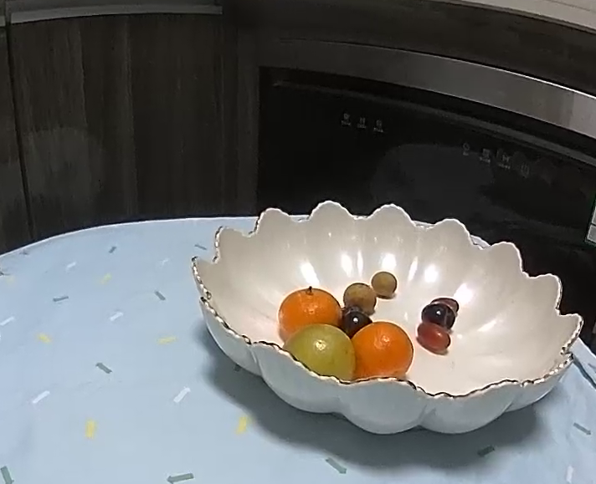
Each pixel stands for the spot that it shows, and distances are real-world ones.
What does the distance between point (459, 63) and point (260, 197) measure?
17.17 inches

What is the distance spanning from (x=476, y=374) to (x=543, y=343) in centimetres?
5.8

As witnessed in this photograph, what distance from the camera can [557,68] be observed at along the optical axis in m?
0.546

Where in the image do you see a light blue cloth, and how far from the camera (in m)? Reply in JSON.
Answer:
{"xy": [146, 471], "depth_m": 0.260}

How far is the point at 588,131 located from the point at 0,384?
651 mm

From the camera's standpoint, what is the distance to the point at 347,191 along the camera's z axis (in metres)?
0.803

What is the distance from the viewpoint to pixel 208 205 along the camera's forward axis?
89.8 centimetres

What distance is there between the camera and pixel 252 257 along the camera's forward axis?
0.438 metres

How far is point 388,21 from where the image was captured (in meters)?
0.671

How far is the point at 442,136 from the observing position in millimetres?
676

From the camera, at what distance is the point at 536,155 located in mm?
597

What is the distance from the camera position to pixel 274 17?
2.575ft

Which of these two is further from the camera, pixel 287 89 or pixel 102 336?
pixel 287 89

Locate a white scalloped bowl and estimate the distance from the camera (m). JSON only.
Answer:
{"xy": [489, 399], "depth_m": 0.253}

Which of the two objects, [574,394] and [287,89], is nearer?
[574,394]

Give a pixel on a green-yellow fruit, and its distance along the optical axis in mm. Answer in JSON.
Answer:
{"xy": [321, 351], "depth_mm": 305}

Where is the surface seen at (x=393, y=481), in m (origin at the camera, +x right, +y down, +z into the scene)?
(0.059, 0.134, 0.271)

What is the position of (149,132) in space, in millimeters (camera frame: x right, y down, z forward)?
(-218, -174, 755)

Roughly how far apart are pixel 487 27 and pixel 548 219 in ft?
0.821

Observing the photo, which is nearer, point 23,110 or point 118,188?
point 23,110
